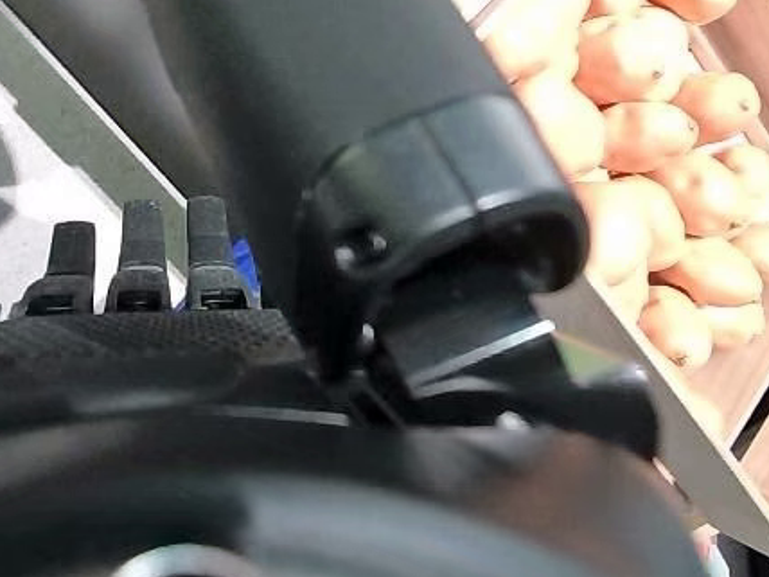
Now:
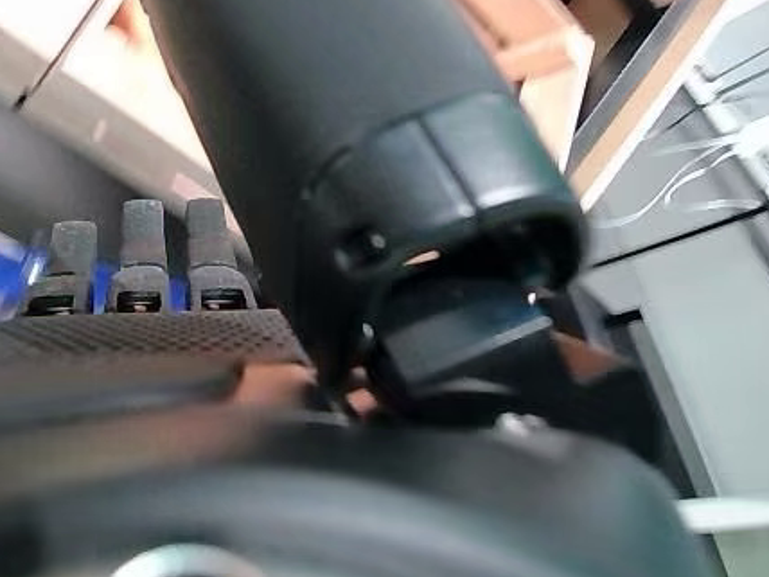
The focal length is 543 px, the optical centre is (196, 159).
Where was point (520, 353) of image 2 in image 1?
on the gripper
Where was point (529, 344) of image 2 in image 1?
on the gripper
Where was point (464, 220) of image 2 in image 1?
on the gripper
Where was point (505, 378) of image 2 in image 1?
on the gripper
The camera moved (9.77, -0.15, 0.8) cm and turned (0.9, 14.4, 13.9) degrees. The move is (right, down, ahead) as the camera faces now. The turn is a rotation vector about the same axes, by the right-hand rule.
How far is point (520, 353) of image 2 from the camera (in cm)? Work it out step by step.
Match in image 1: it moves with the camera, so can't triangulate
Depth by eye ≈ 5.5 cm
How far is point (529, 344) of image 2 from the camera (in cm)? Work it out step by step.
Match in image 1: it moves with the camera, so can't triangulate
Depth by eye ≈ 5.5 cm
